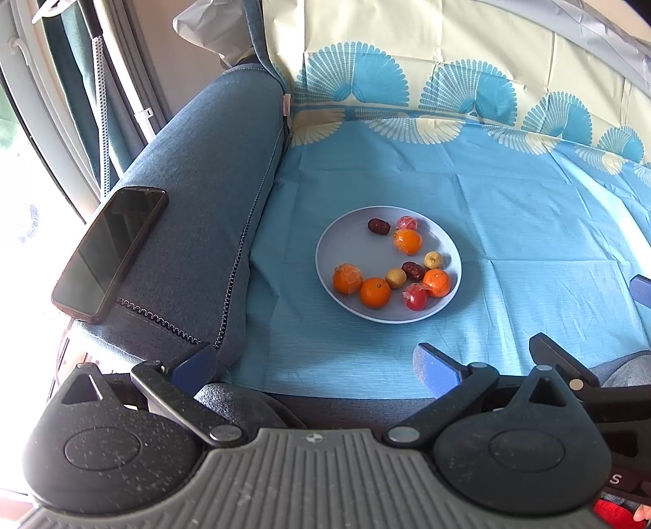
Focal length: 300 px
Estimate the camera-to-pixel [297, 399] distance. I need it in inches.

12.4

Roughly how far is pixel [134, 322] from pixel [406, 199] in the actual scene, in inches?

17.4

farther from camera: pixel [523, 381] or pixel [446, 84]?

pixel [446, 84]

